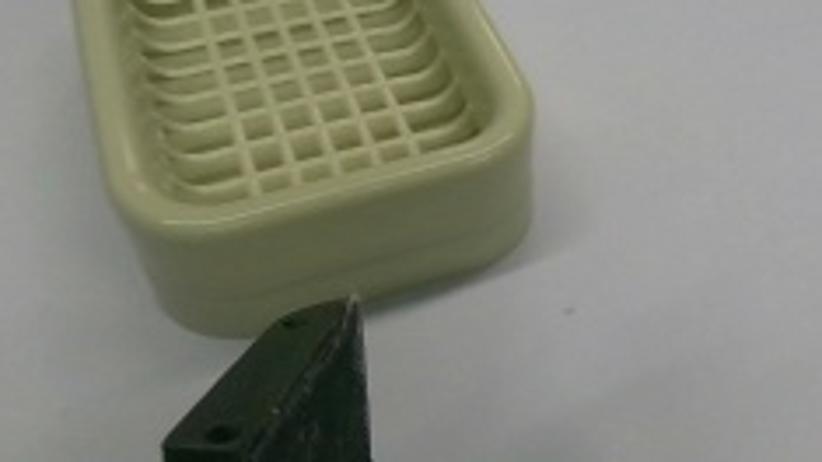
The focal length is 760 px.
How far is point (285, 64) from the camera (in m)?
0.181
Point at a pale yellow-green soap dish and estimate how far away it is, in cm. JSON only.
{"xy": [313, 103], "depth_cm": 17.1}
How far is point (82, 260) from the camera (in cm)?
16.5
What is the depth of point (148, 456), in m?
0.141
